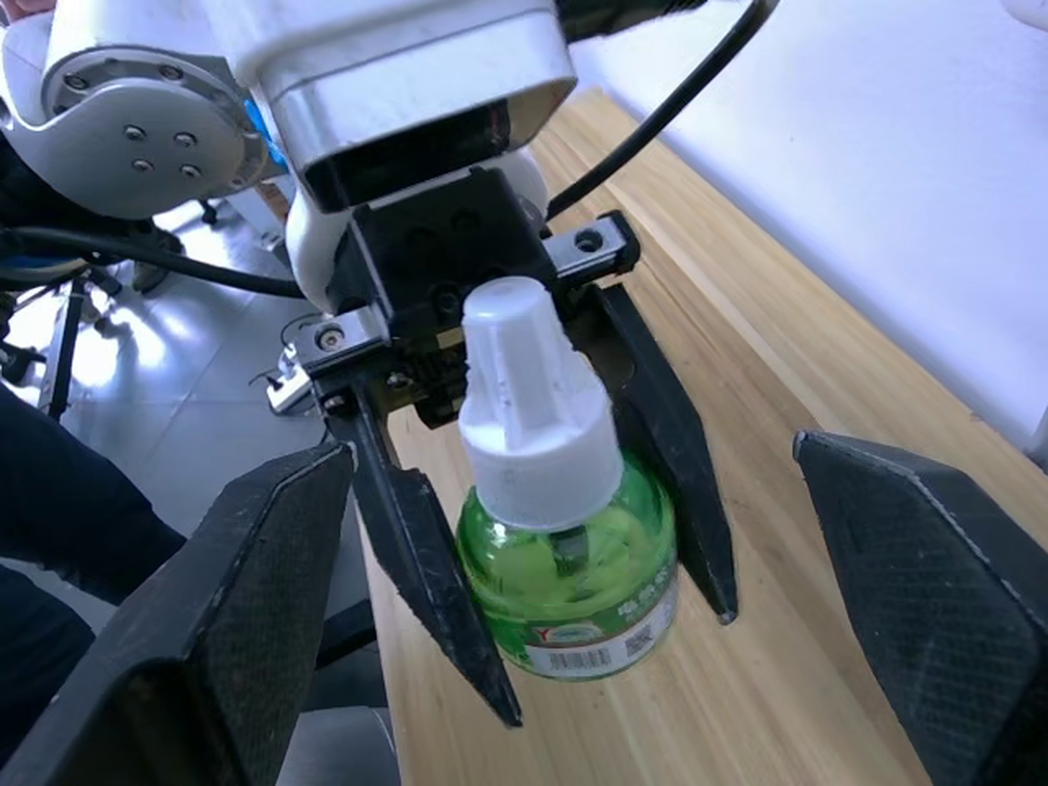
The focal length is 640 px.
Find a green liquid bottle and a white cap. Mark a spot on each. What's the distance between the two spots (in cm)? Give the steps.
Green liquid bottle: at (565, 523), depth: about 10.8 cm
White cap: at (536, 426), depth: about 9.9 cm
Difference in the image plane: about 1.8 cm
Depth difference = 10.8 - 9.9 = 0.9 cm
Distance = sqrt(difference in the image plane^2 + depth difference^2) = sqrt(1.8^2 + 0.9^2) = 2.0 cm
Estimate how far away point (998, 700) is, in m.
0.061
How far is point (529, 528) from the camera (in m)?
0.109
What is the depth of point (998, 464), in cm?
26.8
